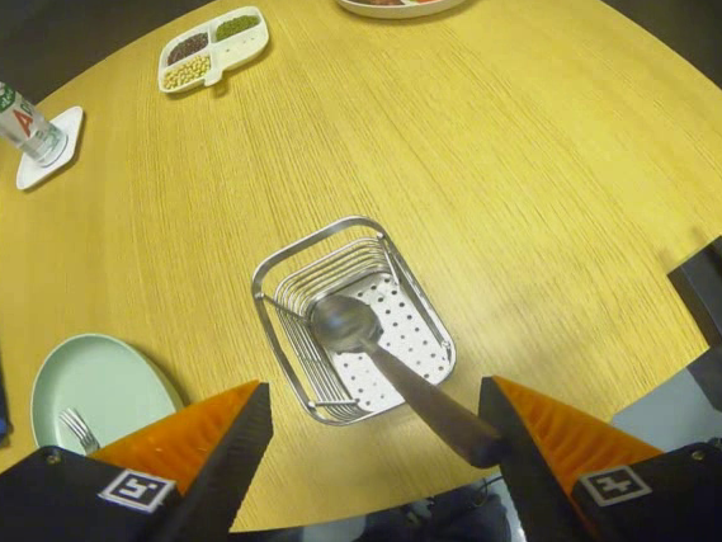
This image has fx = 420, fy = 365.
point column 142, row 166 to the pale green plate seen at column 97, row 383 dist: 10 inches.
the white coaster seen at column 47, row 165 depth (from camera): 17 inches.
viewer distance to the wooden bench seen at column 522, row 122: 12 inches.
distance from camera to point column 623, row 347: 9 inches.
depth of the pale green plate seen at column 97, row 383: 12 inches.
